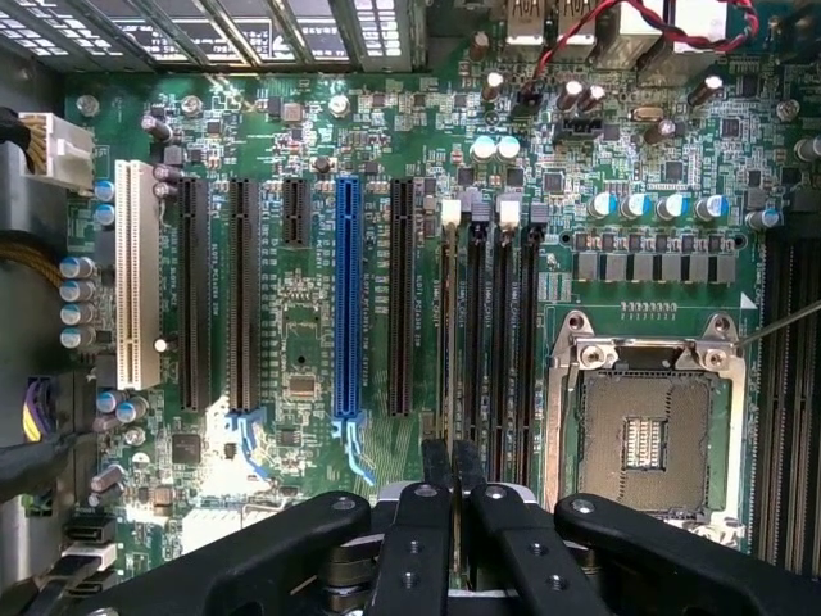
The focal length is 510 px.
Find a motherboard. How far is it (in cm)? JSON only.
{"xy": [354, 268], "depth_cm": 19.1}
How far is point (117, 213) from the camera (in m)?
0.186
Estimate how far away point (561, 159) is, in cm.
19.4
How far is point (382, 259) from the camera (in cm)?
19.9
